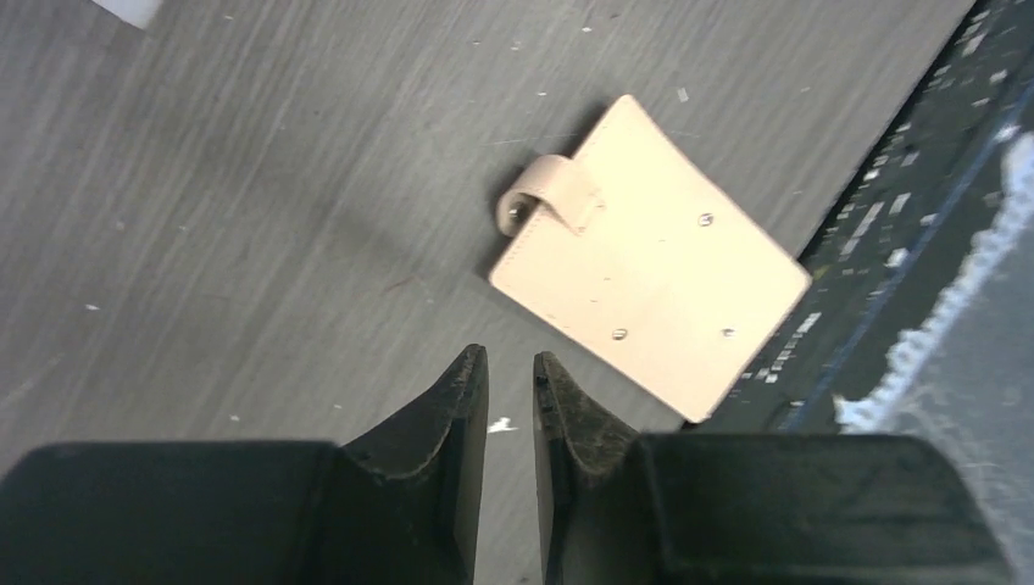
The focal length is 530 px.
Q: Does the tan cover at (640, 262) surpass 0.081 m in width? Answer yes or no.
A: Yes.
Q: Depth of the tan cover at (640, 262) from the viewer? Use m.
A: Roughly 0.263 m.
